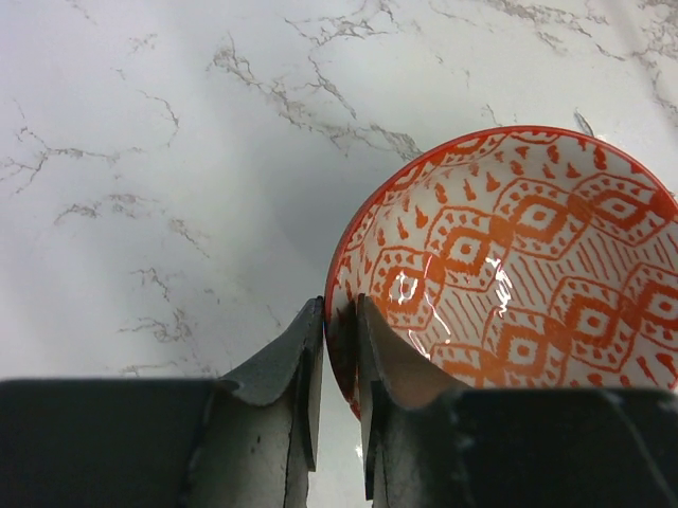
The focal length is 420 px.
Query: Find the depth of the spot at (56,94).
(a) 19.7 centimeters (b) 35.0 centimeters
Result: a
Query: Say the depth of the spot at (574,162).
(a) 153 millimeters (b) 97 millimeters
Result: a
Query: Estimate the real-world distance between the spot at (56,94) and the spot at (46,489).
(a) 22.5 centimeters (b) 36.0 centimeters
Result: a
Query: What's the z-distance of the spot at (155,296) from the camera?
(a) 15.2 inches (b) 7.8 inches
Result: b
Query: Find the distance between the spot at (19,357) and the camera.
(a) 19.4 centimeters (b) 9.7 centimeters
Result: a
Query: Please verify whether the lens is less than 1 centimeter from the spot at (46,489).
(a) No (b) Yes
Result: a
